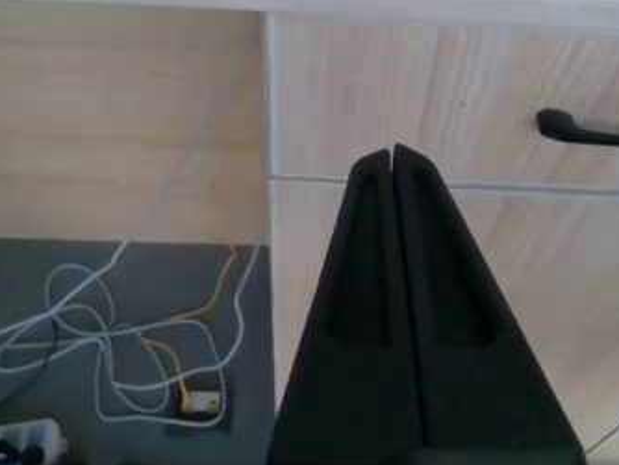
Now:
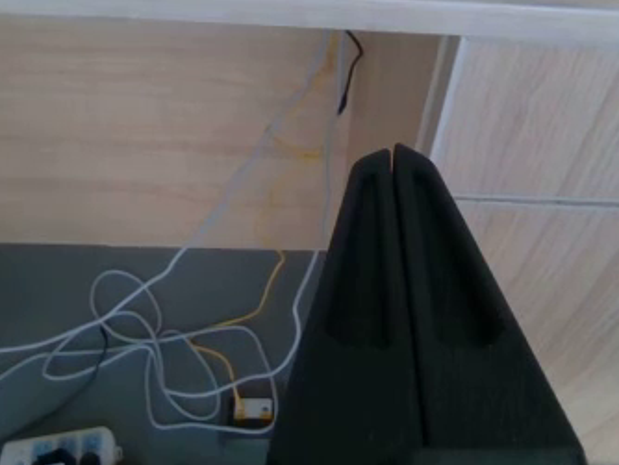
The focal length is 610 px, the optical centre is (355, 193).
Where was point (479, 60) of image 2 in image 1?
[293, 36]
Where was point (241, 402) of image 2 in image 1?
[189, 395]
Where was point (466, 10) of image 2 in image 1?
out of view
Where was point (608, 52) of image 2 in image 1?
[420, 29]
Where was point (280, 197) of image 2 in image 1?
[231, 191]
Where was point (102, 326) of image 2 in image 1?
[54, 319]
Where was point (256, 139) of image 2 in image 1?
[202, 132]
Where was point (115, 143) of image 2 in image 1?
[62, 136]
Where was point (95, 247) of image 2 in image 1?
[51, 240]
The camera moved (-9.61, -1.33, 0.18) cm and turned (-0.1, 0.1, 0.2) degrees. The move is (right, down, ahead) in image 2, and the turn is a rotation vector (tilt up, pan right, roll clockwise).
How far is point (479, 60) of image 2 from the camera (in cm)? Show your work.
Match in image 1: (293, 36)
Lens distortion: small
Without the rotation = (293, 36) rotated by (0.1, -0.1, -0.2) degrees = (291, 35)
Disparity in x = 291 - 479 = -188 px
Pixels from centre = 291 - 355 = -64 px
Depth = (focal length * move right - pixels from centre * move ahead) / disparity = (610 * (-9.61) - (-64) * 0.18) / (-188) = (-5862.1 - (-11.52)) / (-188) = -5850.58 / (-188) = 31.1 cm
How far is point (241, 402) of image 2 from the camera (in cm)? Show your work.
Match in image 1: (189, 395)
Lens distortion: small
Without the rotation = (189, 395) rotated by (0.1, -0.1, -0.2) degrees = (189, 394)
Disparity in x = 189 - 241 = -52 px
Pixels from centre = 189 - 355 = -166 px
Depth = (focal length * move right - pixels from centre * move ahead) / disparity = (610 * (-9.61) - (-166) * 0.18) / (-52) = (-5862.1 - (-29.88)) / (-52) = -5832.22 / (-52) = 112.2 cm
